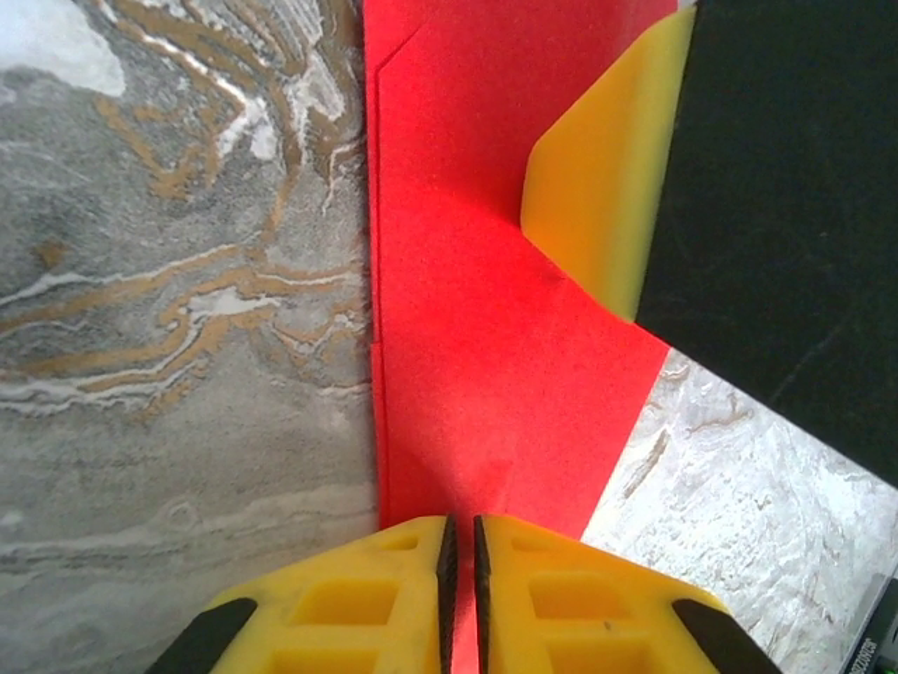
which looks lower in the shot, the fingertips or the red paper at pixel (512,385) the fingertips
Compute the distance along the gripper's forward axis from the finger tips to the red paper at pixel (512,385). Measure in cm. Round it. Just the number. 2
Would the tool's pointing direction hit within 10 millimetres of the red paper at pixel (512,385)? no
